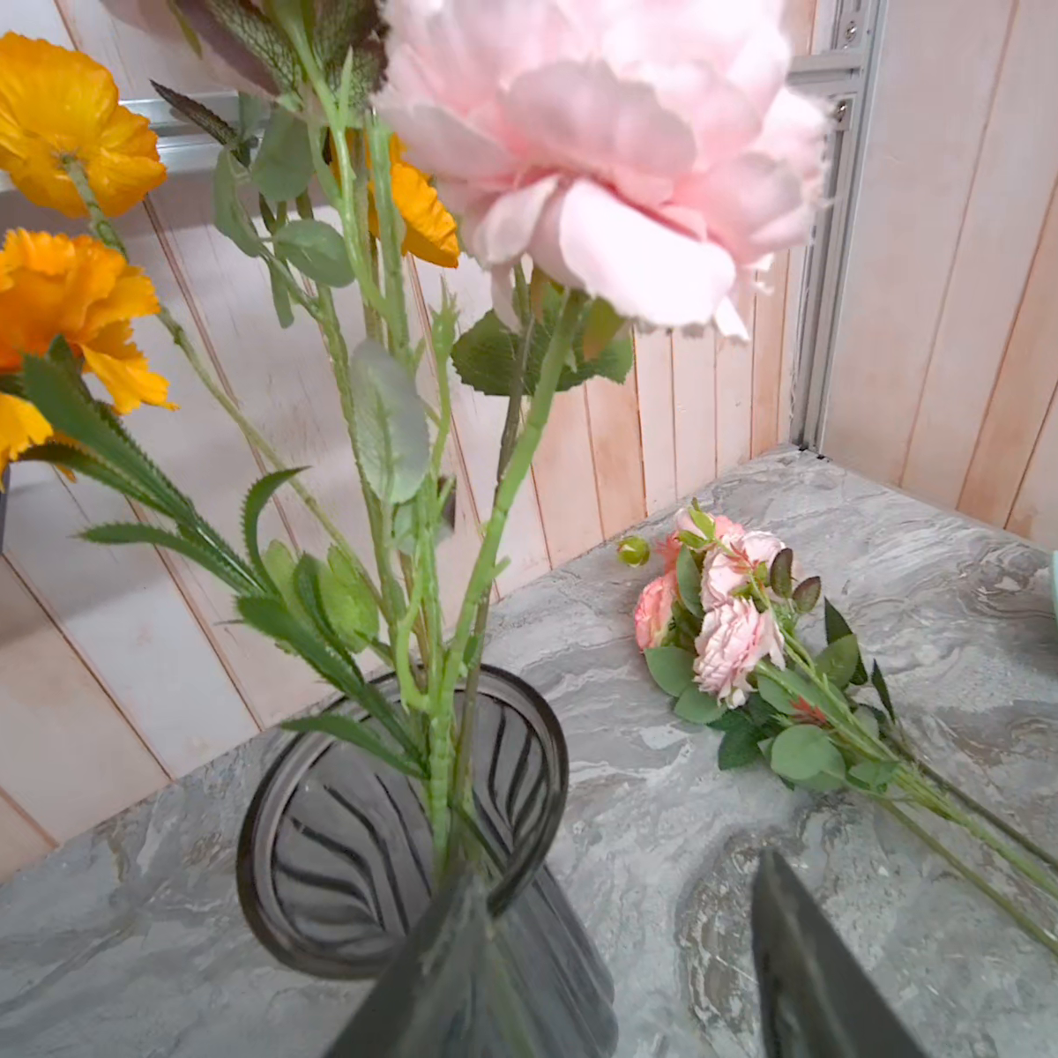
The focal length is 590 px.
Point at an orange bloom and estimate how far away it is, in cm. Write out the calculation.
Position in the image: (36, 108)
Endpoints: (9, 175), (107, 70)
Apparent size = √((107 - 9)² + (175 - 70)²) = 144 px
True size ≈ 5.3 cm
Distance from the camera = focal length · true size / apparent size = 590 · 5.3 / 144 = 21.7 cm
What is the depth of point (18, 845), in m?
0.391
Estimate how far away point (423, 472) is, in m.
0.157
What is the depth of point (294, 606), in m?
0.185
